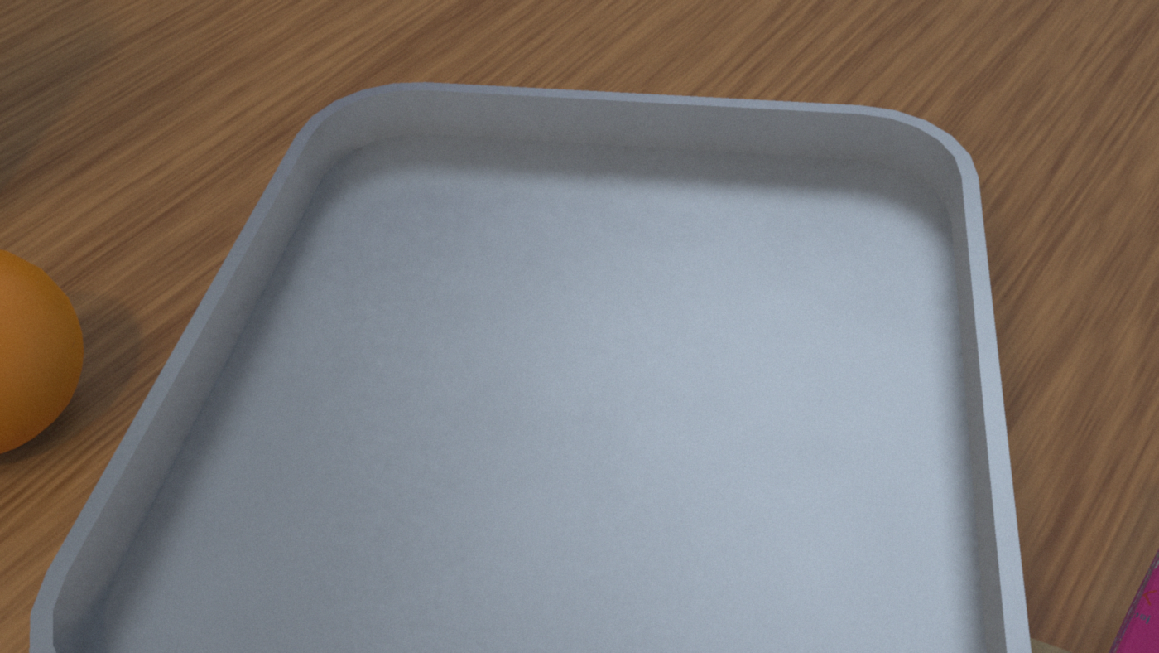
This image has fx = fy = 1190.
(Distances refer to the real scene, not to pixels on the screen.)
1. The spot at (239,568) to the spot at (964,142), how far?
11.2 inches
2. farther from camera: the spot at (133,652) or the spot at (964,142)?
the spot at (964,142)
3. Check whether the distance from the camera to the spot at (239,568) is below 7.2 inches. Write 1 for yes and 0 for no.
0
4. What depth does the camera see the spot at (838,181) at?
16.0 inches
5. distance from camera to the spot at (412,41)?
19.4 inches
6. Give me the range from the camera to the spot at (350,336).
14.3 inches
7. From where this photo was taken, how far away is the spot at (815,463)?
12.6 inches
